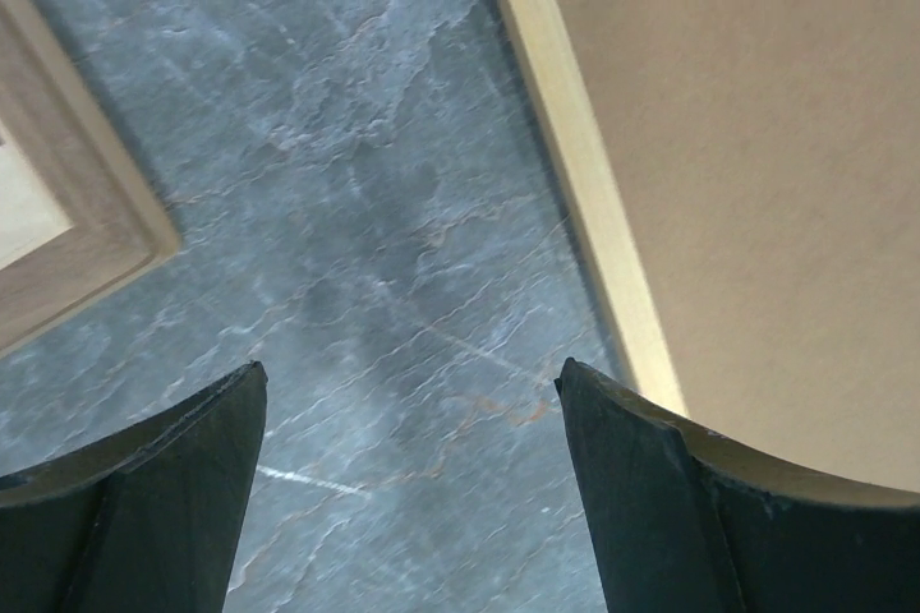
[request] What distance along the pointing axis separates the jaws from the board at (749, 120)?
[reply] Approximately 9.7cm
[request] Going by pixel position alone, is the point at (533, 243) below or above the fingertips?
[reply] Above
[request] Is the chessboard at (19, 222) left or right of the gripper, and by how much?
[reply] Left: 13.4cm
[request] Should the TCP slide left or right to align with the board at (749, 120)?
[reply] Right
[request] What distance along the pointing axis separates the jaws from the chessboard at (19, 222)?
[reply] Approximately 6.0cm
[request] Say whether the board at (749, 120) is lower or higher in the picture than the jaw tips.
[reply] Higher
